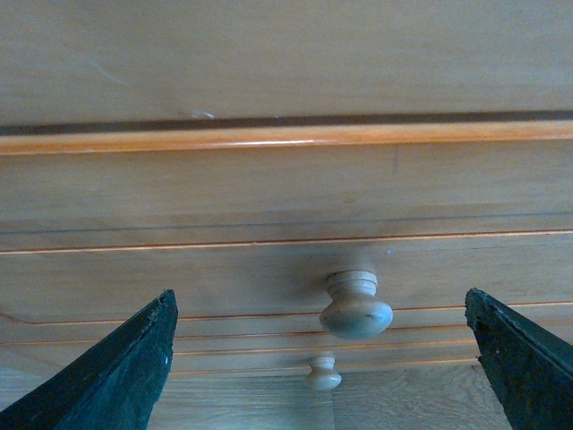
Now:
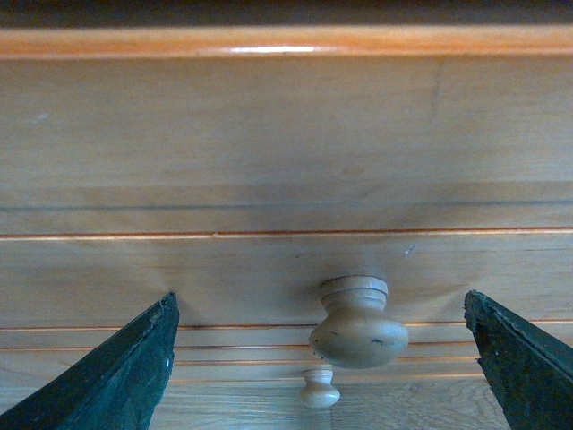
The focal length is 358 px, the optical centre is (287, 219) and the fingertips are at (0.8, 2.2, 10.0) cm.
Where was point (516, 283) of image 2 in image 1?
[472, 273]
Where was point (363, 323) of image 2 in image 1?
[358, 303]
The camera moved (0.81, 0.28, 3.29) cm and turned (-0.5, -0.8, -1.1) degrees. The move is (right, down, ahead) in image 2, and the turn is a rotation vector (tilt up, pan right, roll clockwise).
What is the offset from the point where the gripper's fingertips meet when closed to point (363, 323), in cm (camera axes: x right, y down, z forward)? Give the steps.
Match in image 1: (358, 303)
Lens distortion: small
Without the rotation = (358, 303) rotated by (0.5, 0.8, 1.1) degrees = (361, 301)
Shift in y = 301 - 323 = -22 px
Pixels from centre = 301 - 219 = 82 px
Depth = (focal length · move down - pixels from centre · move ahead) / shift = (358 · 0.28 - 82 · 3.29) / (-22) = (100.24 - 269.78) / (-22) = -169.54 / (-22) = 7.7 cm
Right of the camera = (x - centre x) · depth / focal length = (363 - 287) · 7.7 / 358 = 1.6 cm
Down from the camera = (y - centre y) · depth / focal length = (323 - 219) · 7.7 / 358 = 2.2 cm
Offset = (right, down, depth) - fingertips = (1.6, 2.2, 7.7) - (0.8, 2.2, 10.0) = (0.8, 0.0, -2.3) cm
Between the fingers? maybe
